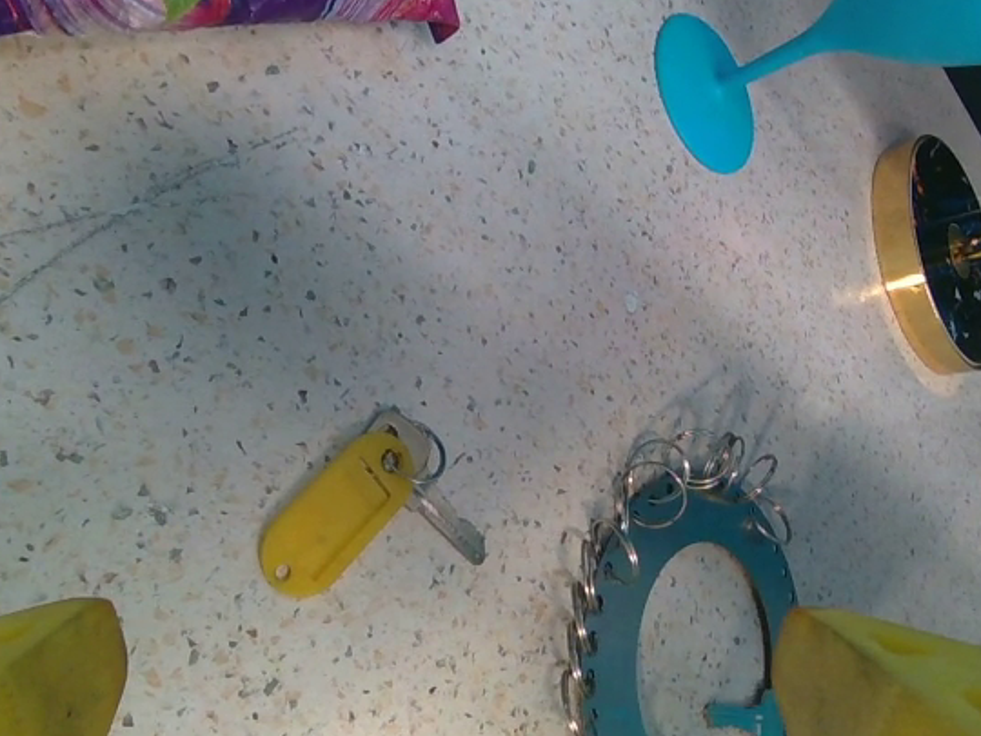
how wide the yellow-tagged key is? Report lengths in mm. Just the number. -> 22
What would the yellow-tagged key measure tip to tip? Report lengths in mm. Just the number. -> 48
